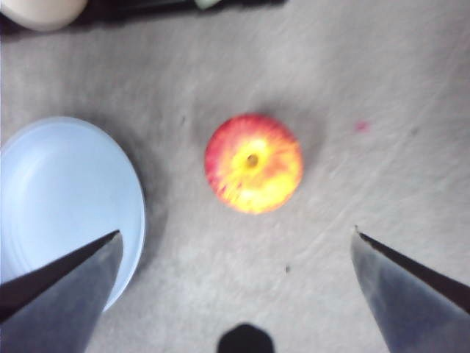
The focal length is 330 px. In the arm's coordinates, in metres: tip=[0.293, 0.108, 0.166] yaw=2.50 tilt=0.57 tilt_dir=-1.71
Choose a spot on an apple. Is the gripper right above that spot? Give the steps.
Apple: at (252, 163)
Going straight down, the gripper lands at: (292, 227)
Error right in the image ≈ -0.019 m
Error up in the image ≈ 0.047 m
Image right, in the arm's axes = (cos(yaw), sin(yaw)) = (cos(2.50), sin(2.50)) = (-0.801, 0.598)
Image up, in the arm's axes = (-sin(yaw), cos(yaw)) = (-0.598, -0.801)
Move = error right * image right + error up * image up = -0.019 * (-0.801, 0.598) + 0.047 * (-0.598, -0.801) = (-0.013, -0.049) m
Goal = tip + move = (0.293, 0.108) + (-0.013, -0.049) = (0.280, 0.059) m
Length of the move = sqrt((-0.013)^2 + (-0.049)^2) = 0.051 m
Lined up (within 0.02 m)? 0.051 >= 0.02, so no
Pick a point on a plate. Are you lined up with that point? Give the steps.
Plate: at (66, 198)
Going straight down, the gripper lands at: (292, 227)
Error right in the image ≈ -0.239 m
Error up in the image ≈ 0.025 m
Image right, in the arm's axes = (cos(yaw), sin(yaw)) = (cos(2.50), sin(2.50)) = (-0.801, 0.598)
Image up, in the arm's axes = (-sin(yaw), cos(yaw)) = (-0.598, -0.801)
Move = error right * image right + error up * image up = -0.239 * (-0.801, 0.598) + 0.025 * (-0.598, -0.801) = (0.176, -0.163) m
Goal = tip + move = (0.293, 0.108) + (0.176, -0.163) = (0.469, -0.055) m
Length of the move = sqrt(0.176^2 + (-0.163)^2) = 0.240 m
Lined up (within 0.02 m)? 0.240 >= 0.02, so no
